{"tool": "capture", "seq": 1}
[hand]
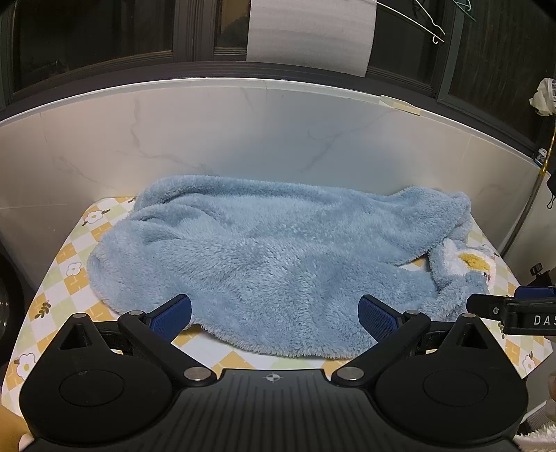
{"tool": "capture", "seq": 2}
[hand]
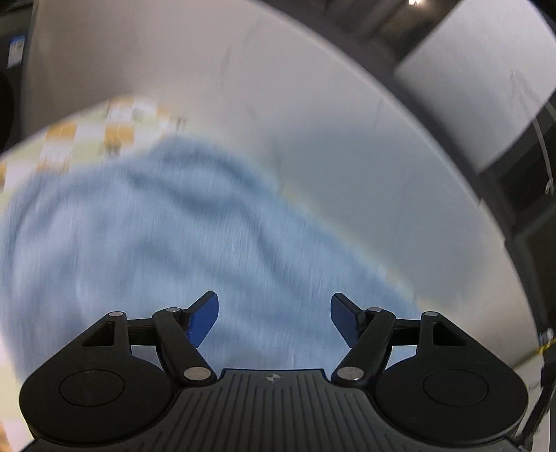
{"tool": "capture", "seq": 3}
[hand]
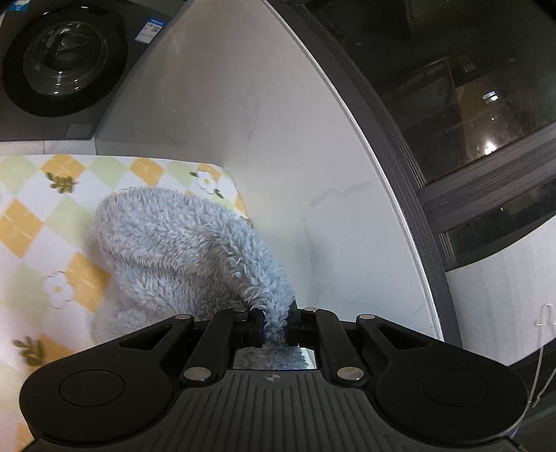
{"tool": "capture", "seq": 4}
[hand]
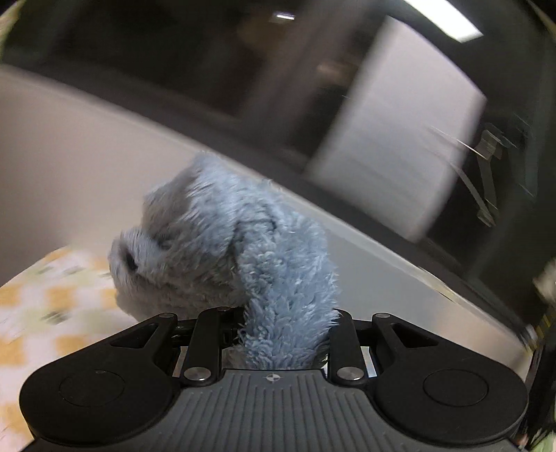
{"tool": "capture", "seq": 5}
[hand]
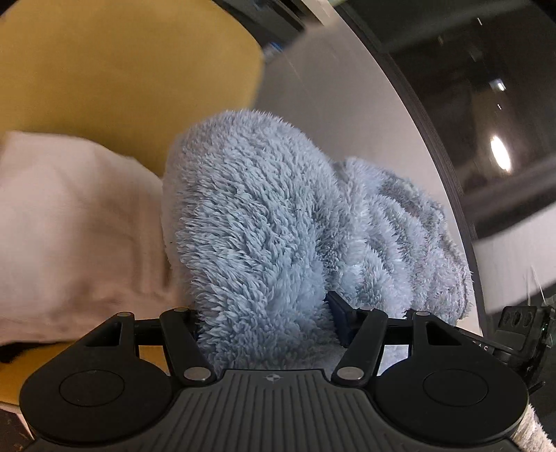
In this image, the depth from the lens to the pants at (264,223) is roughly 11.5 centimeters.
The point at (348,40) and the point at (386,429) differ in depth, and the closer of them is the point at (386,429).
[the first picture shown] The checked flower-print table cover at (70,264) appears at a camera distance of 41.7 centimeters.
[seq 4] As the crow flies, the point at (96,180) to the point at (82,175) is 4.1 centimeters.
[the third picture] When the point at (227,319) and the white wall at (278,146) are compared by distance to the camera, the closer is the point at (227,319).
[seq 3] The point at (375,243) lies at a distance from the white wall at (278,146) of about 25.8 centimeters.
